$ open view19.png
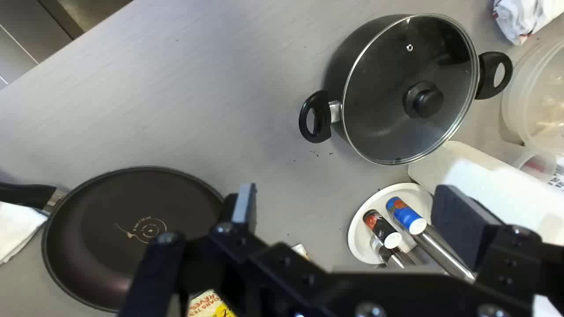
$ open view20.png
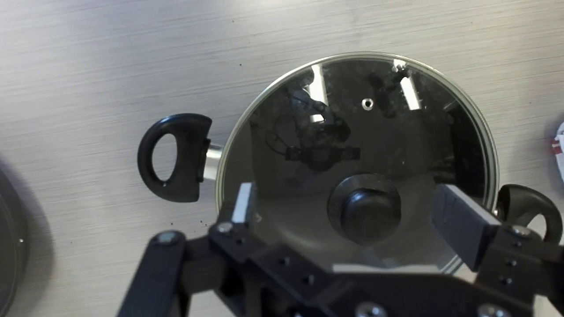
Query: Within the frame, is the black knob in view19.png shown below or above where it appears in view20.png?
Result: above
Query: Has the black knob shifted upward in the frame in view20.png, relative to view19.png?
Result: no
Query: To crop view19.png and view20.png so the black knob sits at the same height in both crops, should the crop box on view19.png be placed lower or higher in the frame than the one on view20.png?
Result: higher
